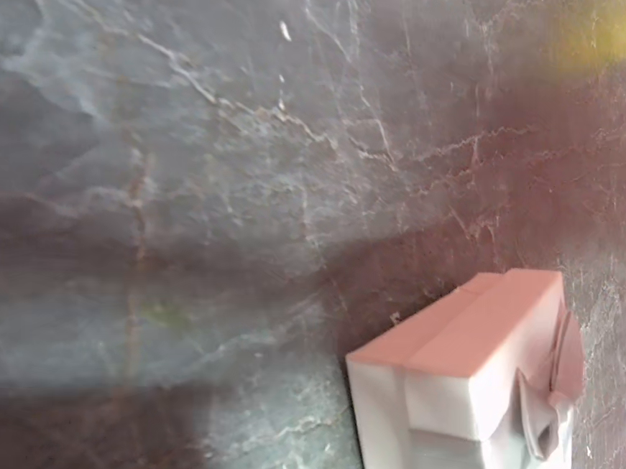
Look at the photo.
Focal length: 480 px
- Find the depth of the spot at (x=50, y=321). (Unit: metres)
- Around 0.092 metres.
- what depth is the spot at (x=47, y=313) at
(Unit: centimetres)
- 9.2 centimetres or so.
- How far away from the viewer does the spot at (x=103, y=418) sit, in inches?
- 3.8 inches from the camera.
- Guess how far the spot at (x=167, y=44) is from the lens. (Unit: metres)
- It's about 0.107 metres away.
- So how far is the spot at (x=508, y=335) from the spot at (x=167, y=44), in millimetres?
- Close to 96 millimetres.
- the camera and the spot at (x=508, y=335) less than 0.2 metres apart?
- Yes
